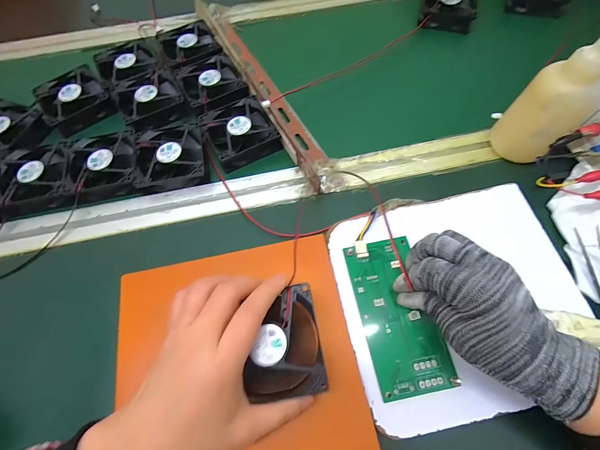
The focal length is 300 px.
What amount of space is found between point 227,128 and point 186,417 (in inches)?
11.83

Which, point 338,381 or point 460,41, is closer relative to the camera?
point 338,381

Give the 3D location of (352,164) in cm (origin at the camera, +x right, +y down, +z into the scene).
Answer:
(6.3, -7.2, 36.6)

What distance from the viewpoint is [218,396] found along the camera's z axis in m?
0.188

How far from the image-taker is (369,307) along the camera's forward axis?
0.280 meters

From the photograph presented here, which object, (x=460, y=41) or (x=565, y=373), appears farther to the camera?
(x=460, y=41)

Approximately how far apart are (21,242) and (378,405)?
0.459 metres

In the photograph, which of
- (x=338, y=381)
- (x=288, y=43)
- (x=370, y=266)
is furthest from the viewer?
(x=288, y=43)

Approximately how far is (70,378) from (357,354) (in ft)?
1.623

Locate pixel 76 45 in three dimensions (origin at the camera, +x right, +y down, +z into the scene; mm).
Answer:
(-360, -290, 493)

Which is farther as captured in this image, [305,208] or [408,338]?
[305,208]

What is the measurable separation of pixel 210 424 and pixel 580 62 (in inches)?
16.24

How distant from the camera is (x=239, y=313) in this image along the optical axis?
21.0cm

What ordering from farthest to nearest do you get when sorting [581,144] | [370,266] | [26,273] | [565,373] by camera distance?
[26,273] → [581,144] → [370,266] → [565,373]

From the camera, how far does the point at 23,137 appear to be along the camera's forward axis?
1.278 ft

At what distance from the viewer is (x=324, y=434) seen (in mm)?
227

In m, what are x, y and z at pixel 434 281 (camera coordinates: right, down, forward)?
(0.099, 0.042, 0.225)

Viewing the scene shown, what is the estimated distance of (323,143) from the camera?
556 millimetres

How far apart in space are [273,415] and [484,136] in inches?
14.81

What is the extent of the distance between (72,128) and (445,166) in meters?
0.472

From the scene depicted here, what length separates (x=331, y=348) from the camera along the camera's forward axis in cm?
26.4

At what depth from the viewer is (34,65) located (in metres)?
0.478

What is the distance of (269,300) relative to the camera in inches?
8.87
